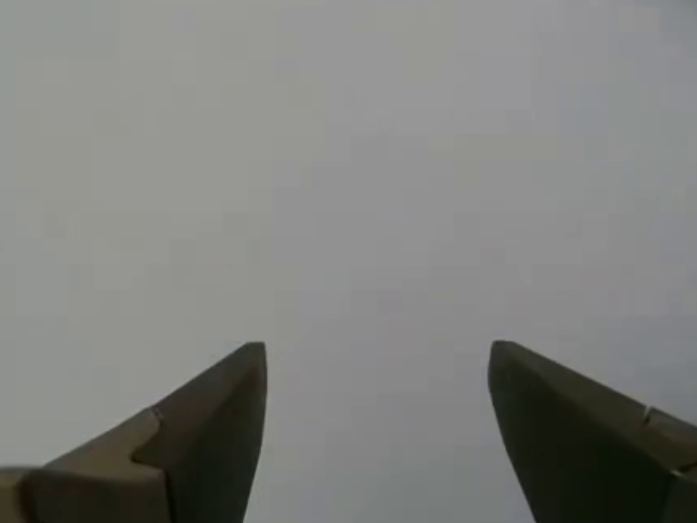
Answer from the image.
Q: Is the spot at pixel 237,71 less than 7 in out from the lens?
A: No.
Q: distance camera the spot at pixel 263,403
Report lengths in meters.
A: 0.097 m.
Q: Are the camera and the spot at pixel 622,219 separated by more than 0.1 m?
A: Yes.
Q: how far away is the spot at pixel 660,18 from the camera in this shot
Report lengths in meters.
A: 0.245 m.
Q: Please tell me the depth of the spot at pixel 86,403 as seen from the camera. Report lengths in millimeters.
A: 268 mm.
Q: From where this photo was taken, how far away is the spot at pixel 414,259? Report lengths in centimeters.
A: 24.6 cm.
